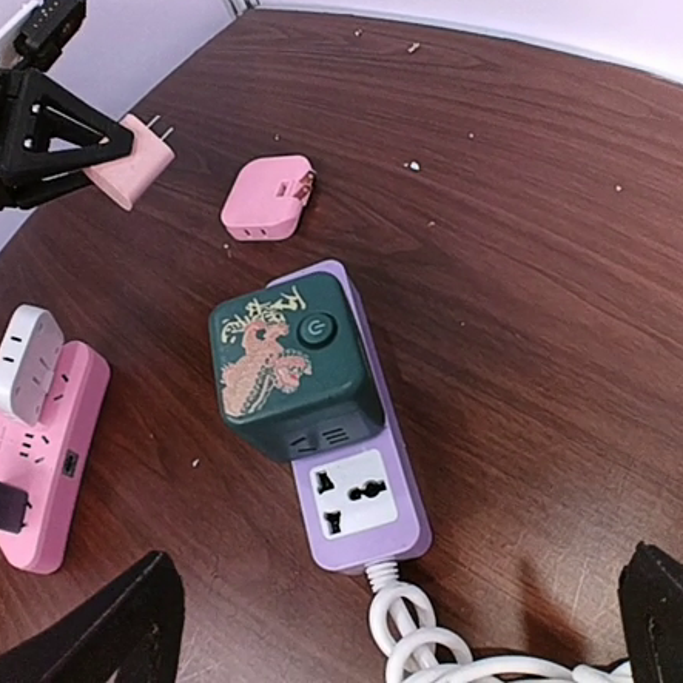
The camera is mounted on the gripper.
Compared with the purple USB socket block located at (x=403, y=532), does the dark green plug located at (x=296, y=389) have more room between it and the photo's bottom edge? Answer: yes
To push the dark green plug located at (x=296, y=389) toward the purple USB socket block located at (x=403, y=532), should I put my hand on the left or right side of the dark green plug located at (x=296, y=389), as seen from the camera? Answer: left
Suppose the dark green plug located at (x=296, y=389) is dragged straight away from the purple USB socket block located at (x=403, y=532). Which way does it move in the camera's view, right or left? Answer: left
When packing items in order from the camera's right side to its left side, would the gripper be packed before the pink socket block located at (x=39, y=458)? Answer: yes
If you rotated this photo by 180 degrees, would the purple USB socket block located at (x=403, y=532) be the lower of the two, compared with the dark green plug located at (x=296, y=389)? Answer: no
